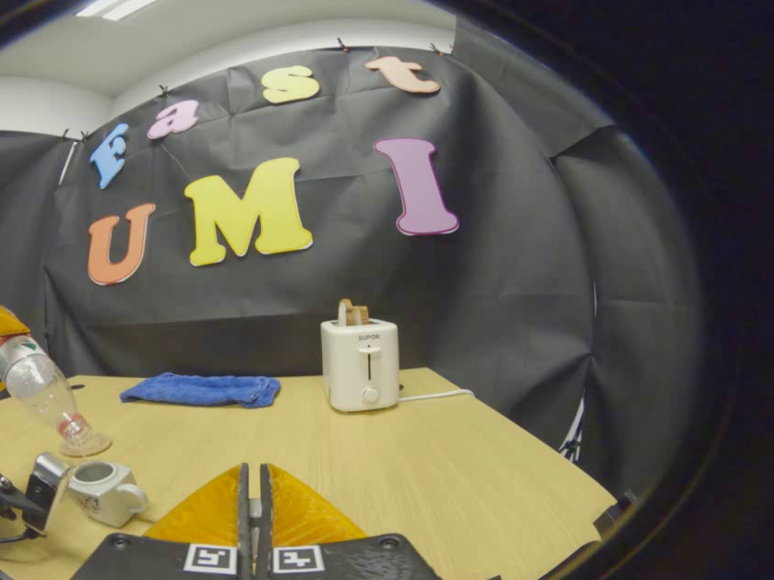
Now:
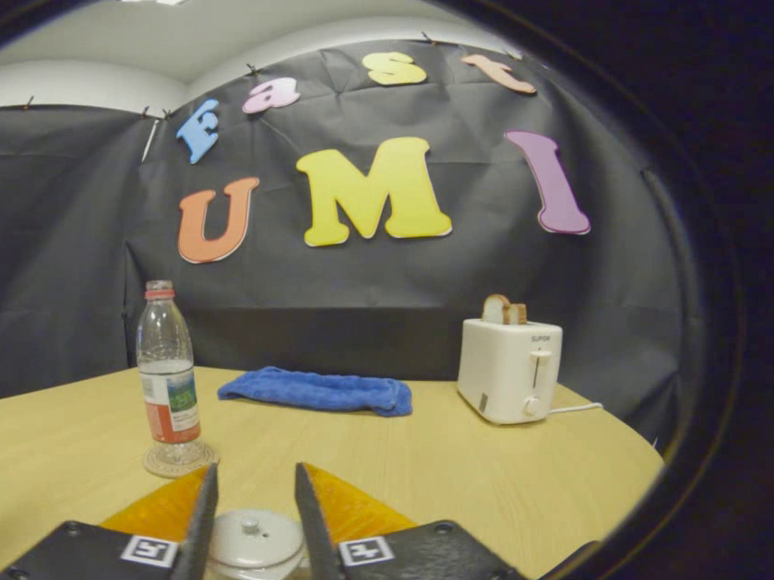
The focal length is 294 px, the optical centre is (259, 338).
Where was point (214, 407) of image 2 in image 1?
[116, 408]
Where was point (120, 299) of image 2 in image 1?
[42, 319]
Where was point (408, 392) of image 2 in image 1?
[276, 387]
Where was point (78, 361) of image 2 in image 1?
hidden
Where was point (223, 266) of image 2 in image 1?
[125, 287]
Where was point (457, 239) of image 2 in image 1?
[317, 250]
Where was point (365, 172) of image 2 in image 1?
[241, 196]
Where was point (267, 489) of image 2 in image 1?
[138, 461]
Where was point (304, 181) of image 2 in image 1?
[190, 206]
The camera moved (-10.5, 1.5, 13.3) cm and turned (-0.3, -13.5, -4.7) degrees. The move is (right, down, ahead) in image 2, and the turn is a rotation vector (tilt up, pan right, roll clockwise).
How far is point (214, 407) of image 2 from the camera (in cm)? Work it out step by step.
Same point in image 1: (116, 408)
Lens distortion: too large to triangulate
Depth ≈ 51.7 cm
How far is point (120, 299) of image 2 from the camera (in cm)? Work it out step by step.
Same point in image 1: (42, 319)
Lens distortion: too large to triangulate
Depth ≈ 109.1 cm
